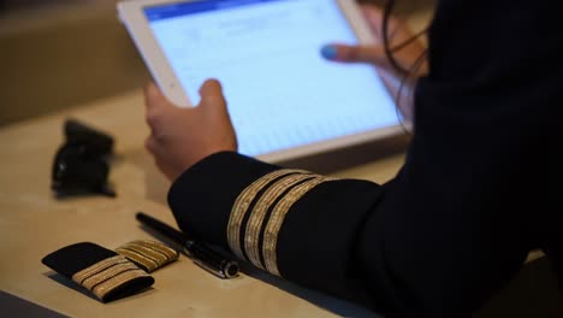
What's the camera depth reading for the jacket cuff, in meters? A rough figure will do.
roughly 1.5 m
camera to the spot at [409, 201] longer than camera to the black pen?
no
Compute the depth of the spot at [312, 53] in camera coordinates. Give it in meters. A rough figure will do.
roughly 1.9 m
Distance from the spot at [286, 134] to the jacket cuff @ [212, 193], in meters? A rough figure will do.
roughly 0.3 m
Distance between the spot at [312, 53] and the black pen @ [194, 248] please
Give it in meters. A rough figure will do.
roughly 0.4 m
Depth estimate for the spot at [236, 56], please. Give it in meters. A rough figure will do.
roughly 1.8 m
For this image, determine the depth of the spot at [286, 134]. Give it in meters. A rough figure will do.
roughly 1.8 m
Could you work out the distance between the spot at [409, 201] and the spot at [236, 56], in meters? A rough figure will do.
roughly 0.5 m
